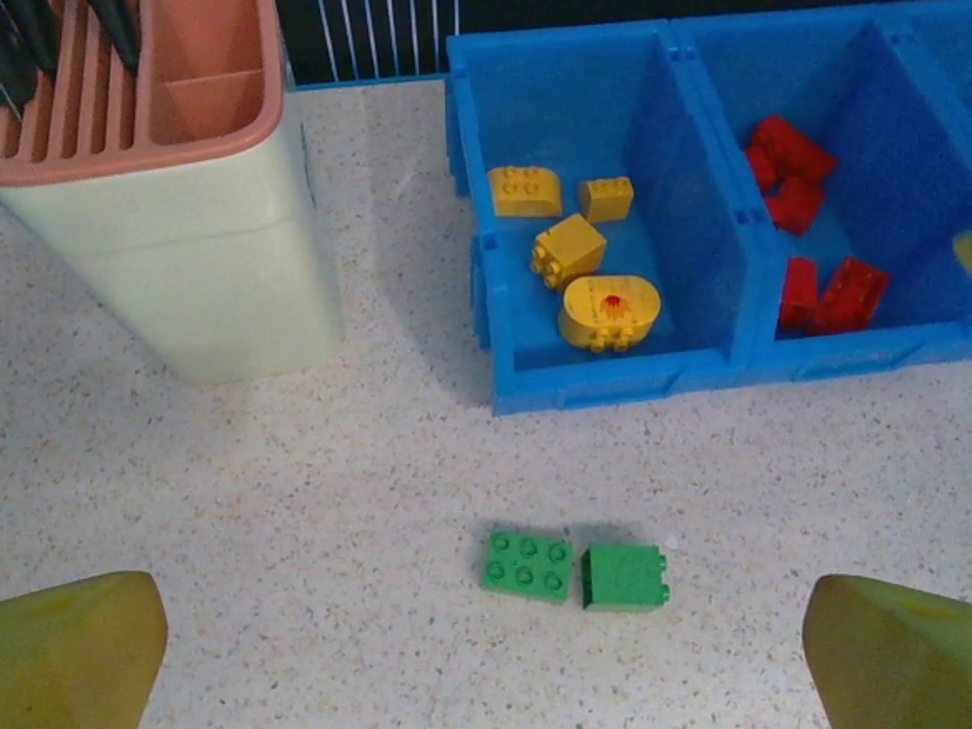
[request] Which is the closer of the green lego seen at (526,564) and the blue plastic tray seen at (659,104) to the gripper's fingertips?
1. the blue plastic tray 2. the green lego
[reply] 2
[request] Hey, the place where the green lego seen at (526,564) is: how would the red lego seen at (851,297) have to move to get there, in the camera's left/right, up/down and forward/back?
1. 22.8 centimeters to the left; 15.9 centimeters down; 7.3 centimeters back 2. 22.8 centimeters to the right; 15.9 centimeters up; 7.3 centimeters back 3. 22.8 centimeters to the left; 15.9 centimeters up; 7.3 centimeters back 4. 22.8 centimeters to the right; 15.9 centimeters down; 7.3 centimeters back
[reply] 1
